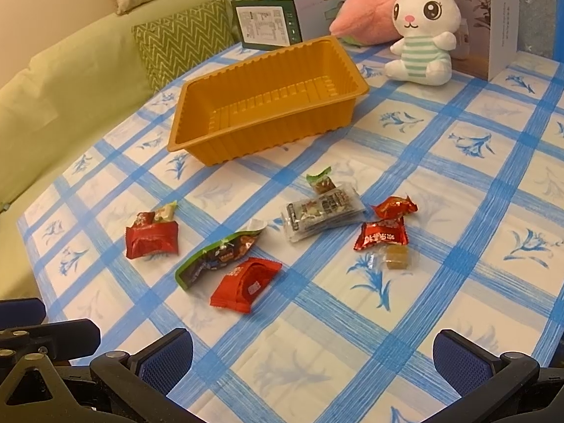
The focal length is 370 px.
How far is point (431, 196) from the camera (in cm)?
39.3
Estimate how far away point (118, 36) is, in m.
1.216
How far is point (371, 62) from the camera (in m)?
0.621
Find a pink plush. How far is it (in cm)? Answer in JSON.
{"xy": [364, 20], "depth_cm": 59.3}
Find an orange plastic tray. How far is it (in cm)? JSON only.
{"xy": [279, 96], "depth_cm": 58.7}
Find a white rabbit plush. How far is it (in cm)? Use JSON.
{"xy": [428, 16], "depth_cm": 44.6}
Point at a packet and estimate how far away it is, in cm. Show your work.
Location: (235, 246)
Edge pixels: (176, 279), (264, 227)
Apparent size = sqrt((264 - 176)^2 + (279 - 227)^2) = 102 px
Physical size ≈ 10.5 cm
Depth = focal length * physical size / apparent size = 370 * 10.5 / 102 = 38.1 cm
